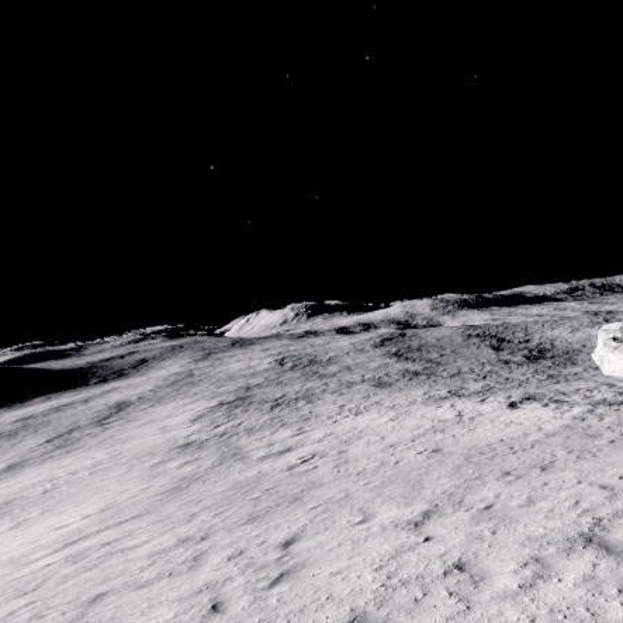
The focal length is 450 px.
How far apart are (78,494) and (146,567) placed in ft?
61.9

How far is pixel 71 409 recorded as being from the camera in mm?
67493

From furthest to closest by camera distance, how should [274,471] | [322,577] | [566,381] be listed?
[566,381] → [274,471] → [322,577]

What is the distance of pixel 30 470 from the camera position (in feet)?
127

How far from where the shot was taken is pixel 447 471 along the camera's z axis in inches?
541

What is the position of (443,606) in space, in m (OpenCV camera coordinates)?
(1.78, 4.12, 6.45)

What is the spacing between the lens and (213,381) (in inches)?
2852

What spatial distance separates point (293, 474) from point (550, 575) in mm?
11572

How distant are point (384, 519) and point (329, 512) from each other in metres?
1.77

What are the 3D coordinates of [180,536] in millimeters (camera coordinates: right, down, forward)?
(-3639, 6254, 12018)

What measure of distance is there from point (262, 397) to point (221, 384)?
16462 millimetres

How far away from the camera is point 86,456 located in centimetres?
3923

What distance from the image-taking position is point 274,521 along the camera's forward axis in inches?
464

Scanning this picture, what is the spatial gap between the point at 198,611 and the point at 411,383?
147 feet

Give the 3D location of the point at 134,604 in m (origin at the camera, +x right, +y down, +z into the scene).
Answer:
(-3.41, 5.63, 8.24)

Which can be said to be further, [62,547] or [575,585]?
[62,547]

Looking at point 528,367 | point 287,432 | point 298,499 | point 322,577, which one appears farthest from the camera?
point 528,367

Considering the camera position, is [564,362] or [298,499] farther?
[564,362]

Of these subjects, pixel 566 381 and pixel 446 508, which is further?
pixel 566 381

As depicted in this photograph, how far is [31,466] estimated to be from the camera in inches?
1581

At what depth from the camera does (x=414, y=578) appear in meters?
7.40

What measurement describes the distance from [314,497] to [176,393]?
191 ft

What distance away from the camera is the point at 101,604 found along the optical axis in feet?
27.9
